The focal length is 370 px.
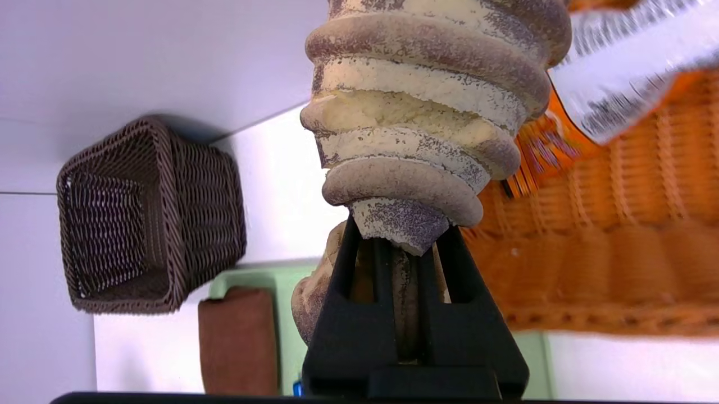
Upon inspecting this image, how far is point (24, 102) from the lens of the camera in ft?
1.06

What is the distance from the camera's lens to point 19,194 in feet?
2.11

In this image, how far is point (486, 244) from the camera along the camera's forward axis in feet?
0.83

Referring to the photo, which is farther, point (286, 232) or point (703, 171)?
point (286, 232)

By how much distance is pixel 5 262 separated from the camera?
0.63 metres

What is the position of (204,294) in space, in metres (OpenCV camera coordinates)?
(-0.209, 0.116, 0.482)

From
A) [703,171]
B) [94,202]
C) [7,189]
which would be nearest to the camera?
[703,171]

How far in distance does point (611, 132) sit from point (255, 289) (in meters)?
0.36

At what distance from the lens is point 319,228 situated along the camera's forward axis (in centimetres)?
37.5

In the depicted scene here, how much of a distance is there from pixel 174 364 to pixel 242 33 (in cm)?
45.8

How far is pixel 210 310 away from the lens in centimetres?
39.8

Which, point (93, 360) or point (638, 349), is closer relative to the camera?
point (638, 349)

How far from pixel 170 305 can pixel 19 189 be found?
0.49 metres

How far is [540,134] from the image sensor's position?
21.2cm

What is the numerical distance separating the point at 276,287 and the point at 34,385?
59.2 centimetres

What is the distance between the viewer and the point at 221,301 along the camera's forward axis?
1.314ft

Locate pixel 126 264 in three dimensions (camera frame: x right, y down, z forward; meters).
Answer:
(-0.351, 0.086, 0.539)

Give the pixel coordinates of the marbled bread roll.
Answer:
(421,113)
